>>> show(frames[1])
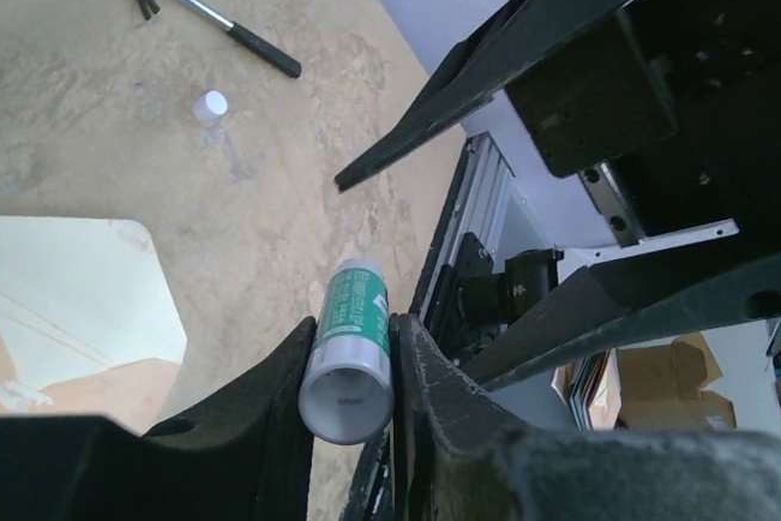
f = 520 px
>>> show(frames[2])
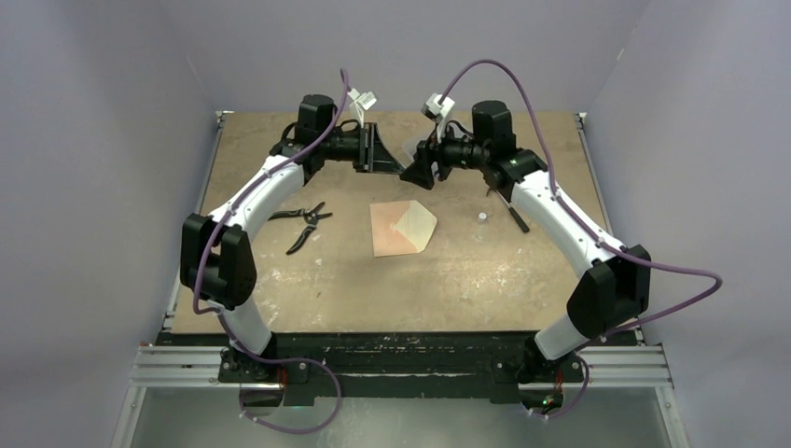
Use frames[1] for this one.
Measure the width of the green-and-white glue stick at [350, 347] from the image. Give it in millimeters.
17 mm
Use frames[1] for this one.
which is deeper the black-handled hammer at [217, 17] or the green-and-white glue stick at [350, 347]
The black-handled hammer
